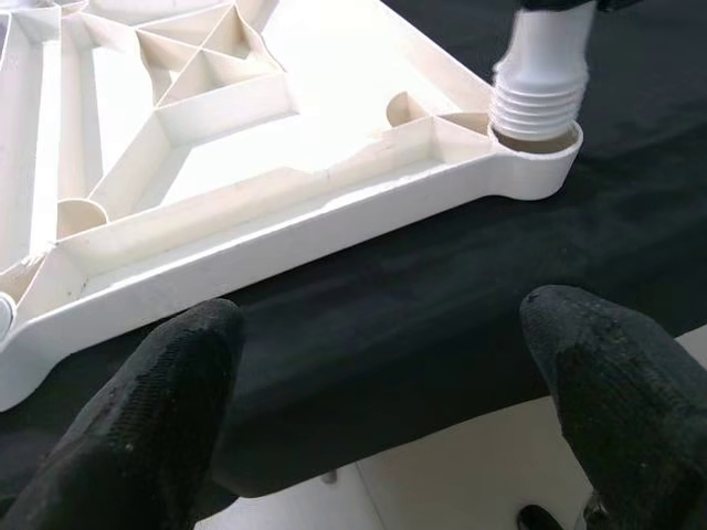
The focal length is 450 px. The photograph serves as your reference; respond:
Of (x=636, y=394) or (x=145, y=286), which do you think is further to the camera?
(x=145, y=286)

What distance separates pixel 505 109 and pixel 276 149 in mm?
161

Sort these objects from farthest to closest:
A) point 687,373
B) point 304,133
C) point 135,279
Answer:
point 304,133
point 135,279
point 687,373

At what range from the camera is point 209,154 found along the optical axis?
12.85 inches

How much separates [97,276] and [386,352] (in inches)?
6.96

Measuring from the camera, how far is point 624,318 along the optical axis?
0.249 ft

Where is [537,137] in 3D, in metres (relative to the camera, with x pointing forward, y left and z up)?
(0.254, -0.104, 0.074)

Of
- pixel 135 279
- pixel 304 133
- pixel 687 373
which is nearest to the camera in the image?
pixel 687 373

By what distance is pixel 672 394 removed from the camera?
2.41 inches

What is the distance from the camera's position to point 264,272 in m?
0.26

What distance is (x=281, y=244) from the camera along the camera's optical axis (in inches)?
9.76

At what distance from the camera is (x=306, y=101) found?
1.167ft

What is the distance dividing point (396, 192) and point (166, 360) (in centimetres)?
19.5

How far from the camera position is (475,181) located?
0.26 meters

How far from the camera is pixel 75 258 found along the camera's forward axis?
0.25 m

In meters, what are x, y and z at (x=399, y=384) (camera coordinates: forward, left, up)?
(0.249, -0.024, -0.067)

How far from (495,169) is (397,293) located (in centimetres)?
9.3

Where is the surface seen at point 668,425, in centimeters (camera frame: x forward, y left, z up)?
(5.9, -4.2, -2.2)

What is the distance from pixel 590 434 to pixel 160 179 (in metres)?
0.30

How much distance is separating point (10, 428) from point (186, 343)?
8.76 inches

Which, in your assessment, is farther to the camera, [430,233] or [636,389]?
[430,233]

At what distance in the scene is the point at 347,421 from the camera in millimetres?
261
